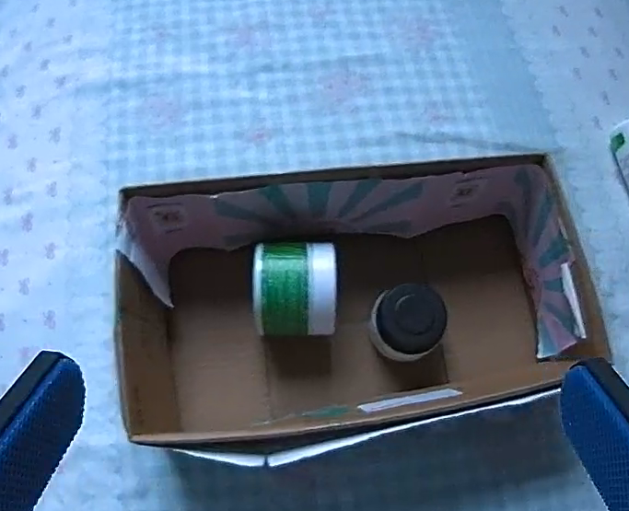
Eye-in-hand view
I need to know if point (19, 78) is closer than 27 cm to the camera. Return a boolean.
false
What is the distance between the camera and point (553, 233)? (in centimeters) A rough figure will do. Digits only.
37
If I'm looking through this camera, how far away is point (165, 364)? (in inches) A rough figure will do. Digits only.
15
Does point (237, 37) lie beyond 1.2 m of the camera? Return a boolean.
false
